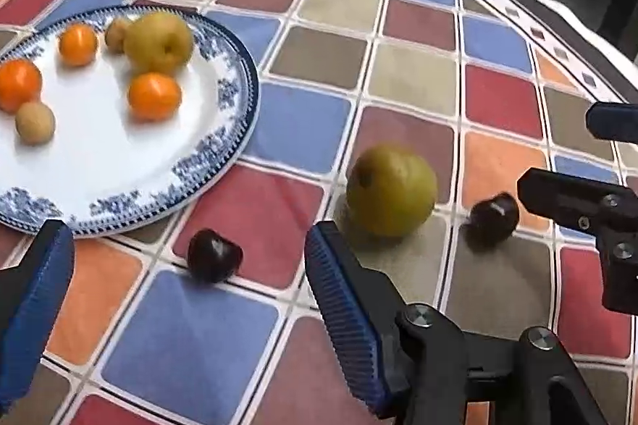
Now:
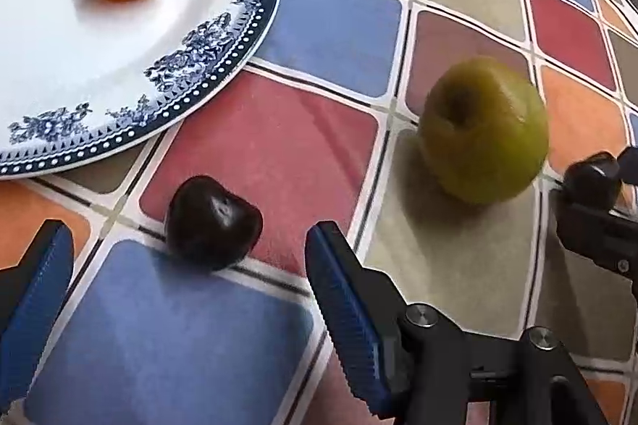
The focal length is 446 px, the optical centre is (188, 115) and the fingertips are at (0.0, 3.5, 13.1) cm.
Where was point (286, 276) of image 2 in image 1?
[261, 288]
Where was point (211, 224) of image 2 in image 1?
[211, 256]
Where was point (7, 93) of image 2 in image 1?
[83, 184]
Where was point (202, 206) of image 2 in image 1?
[206, 246]
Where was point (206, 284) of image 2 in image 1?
[211, 294]
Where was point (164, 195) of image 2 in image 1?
[185, 242]
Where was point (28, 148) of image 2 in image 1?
[102, 218]
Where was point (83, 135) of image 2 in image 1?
[136, 209]
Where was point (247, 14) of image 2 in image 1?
[236, 127]
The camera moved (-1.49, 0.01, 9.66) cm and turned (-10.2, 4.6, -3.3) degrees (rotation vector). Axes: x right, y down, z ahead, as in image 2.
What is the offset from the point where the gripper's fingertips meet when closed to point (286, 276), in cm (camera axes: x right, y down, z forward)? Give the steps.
Same point in image 1: (261, 288)
Lens distortion: too large to triangulate
Estimated depth ~ 12.8 cm
Right of the camera ~ 3.0 cm
Down from the camera ~ 4.9 cm
From the fingertips = (right, down, depth) - fingertips = (3.0, 4.9, 12.8) - (0.0, 3.5, 13.1) = (3.0, 1.4, -0.3) cm
Is that point where the fingertips would close? maybe
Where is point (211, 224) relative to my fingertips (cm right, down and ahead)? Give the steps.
Same point in image 1: (211, 256)
Lens distortion: too large to triangulate
Estimated depth ~ 11.7 cm
Right of the camera = (x - centre x) * depth / focal length = (211 - 188) * 11.7 / 446 = 0.6 cm
Down from the camera = (y - centre y) * depth / focal length = (224 - 115) * 11.7 / 446 = 2.9 cm
From the fingertips = (right, down, depth) - fingertips = (0.6, 2.9, 11.7) - (0.0, 3.5, 13.1) = (0.6, -0.6, -1.4) cm
Is that point where the fingertips would close? yes
